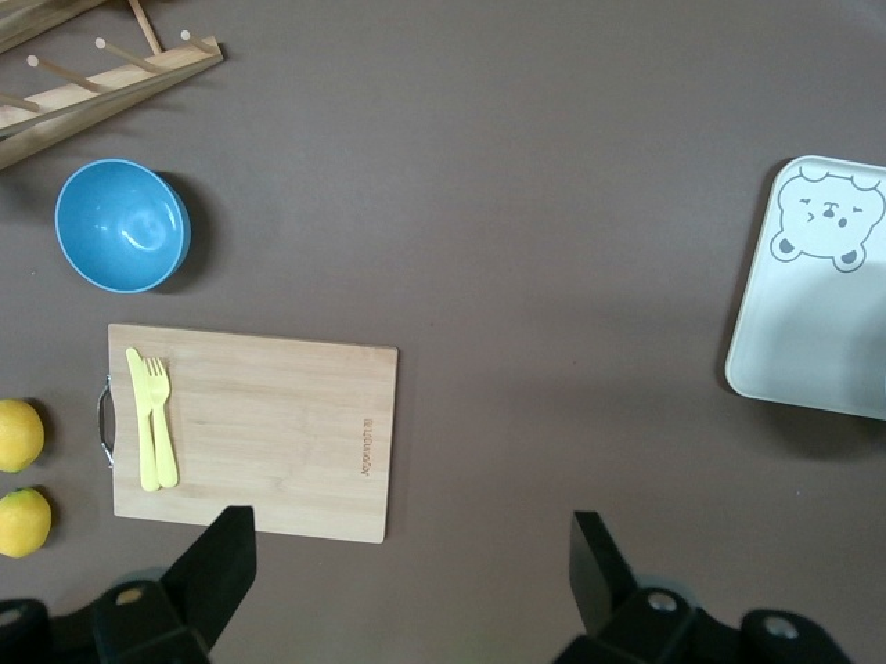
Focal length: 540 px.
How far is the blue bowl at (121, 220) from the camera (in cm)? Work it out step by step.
Physical size ≈ 13.1 cm
Opposite edges: (76, 270), (164, 182)
Apparent size = √((164 − 76)² + (270 − 182)²) = 124 px
Depth = focal length × physical size ÷ apparent size = 540 × 13.1 ÷ 124 = 57.0 cm
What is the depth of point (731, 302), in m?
0.595
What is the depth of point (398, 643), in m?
0.677
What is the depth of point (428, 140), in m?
0.573
